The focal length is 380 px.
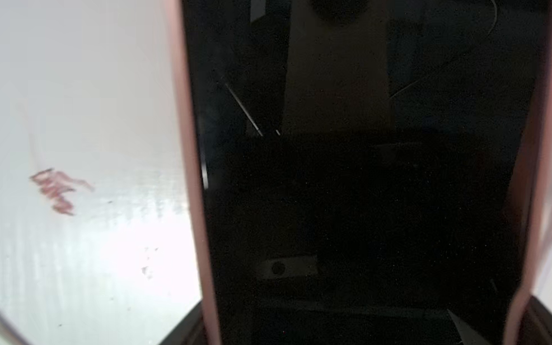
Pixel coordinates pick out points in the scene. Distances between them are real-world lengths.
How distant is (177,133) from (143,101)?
0.043 ft

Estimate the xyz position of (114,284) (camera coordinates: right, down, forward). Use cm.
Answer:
(-5.1, 3.3, 14.7)

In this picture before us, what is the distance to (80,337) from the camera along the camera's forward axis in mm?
155

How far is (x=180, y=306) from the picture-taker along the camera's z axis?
147 mm

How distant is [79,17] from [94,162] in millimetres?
41

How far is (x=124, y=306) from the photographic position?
0.15 meters

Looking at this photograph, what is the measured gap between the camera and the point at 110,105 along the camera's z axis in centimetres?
12.7

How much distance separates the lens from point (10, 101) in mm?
131

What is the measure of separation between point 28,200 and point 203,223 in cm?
7.8

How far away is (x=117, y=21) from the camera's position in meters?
0.12

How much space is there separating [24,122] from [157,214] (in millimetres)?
46

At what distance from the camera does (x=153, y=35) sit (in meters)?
0.12

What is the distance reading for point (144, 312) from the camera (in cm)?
14.9

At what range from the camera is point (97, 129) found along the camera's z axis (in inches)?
5.13

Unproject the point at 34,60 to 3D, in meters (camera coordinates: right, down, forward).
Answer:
(-0.069, -0.032, 0.126)

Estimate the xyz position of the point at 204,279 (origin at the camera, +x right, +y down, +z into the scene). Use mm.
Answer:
(-14, 21, 93)

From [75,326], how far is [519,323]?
14.0cm
